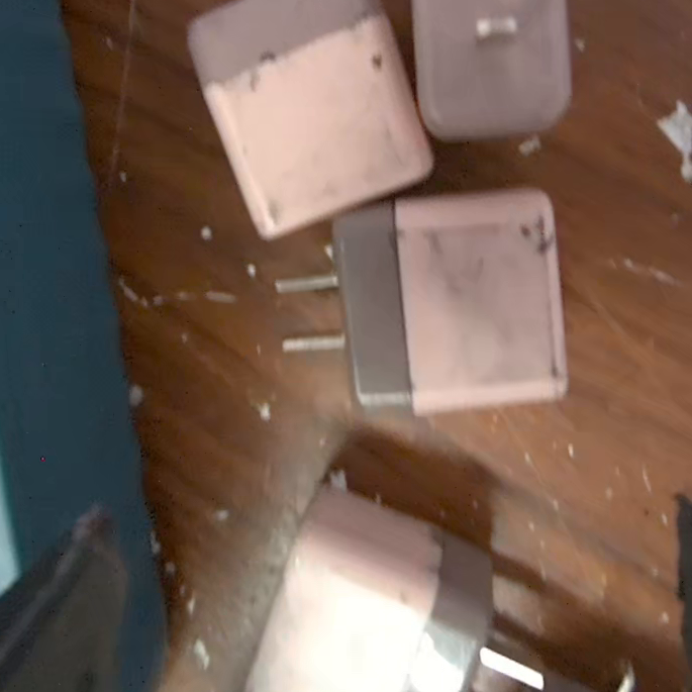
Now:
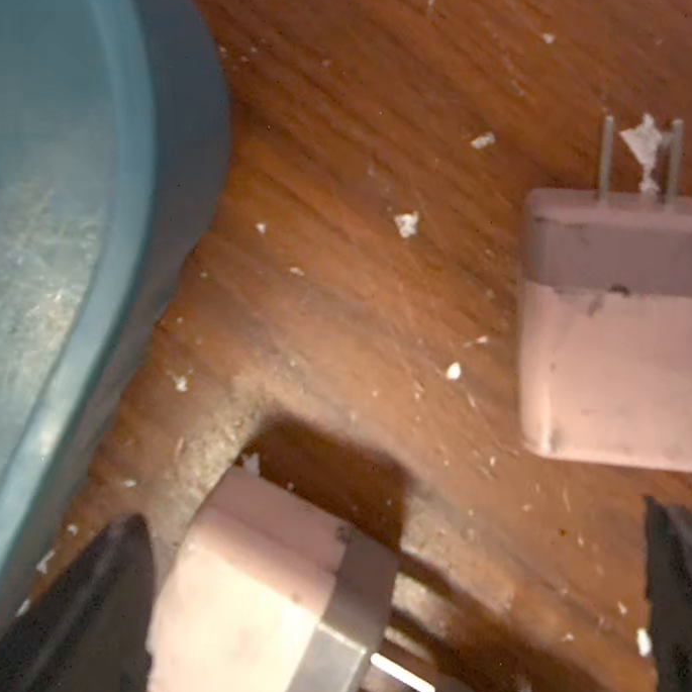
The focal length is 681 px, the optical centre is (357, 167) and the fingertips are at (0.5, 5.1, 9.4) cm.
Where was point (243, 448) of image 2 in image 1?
[329, 466]
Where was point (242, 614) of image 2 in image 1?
[352, 622]
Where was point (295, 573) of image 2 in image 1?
[399, 575]
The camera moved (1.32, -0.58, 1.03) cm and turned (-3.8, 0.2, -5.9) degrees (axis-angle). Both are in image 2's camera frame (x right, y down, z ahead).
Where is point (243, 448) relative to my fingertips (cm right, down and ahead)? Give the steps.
In image 1: (329, 466)
Lens distortion: small
Without the rotation = (329, 466) rotated by (3.8, -0.2, 5.9) degrees = (300, 409)
Shift in x = 300 - 243 = 57 px
Pixels from centre = 300 - 357 = -57 px
Depth = (focal length * move right - pixels from centre * move ahead) / shift = (681 * 1.32 - (-57) * 1.03) / 57 = (898.92 - (-58.71)) / 57 = 957.63 / 57 = 16.8 cm
Right of the camera ~ -2.8 cm
Down from the camera ~ 6.5 cm
Offset = (right, down, depth) - fingertips = (-2.8, 6.5, 16.8) - (0.5, 5.1, 9.4) = (-3.3, 1.4, 7.4) cm
Between the fingers? no
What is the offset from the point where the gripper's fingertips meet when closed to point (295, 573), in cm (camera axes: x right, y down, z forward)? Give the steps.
In image 1: (399, 575)
Lens distortion: small
Without the rotation = (399, 575) rotated by (3.8, -0.2, 5.9) degrees = (357, 518)
Shift in x = 357 - 295 = 62 px
Pixels from centre = 357 - 357 = 0 px
Depth = (focal length * move right - pixels from centre * move ahead) / shift = (681 * 1.32 - 0 * 1.03) / 62 = (898.92 - 0) / 62 = 898.92 / 62 = 14.5 cm
Right of the camera ~ -1.3 cm
Down from the camera ~ 8.1 cm
Offset = (right, down, depth) - fingertips = (-1.3, 8.1, 14.5) - (0.5, 5.1, 9.4) = (-1.8, 3.0, 5.1) cm
Between the fingers? no
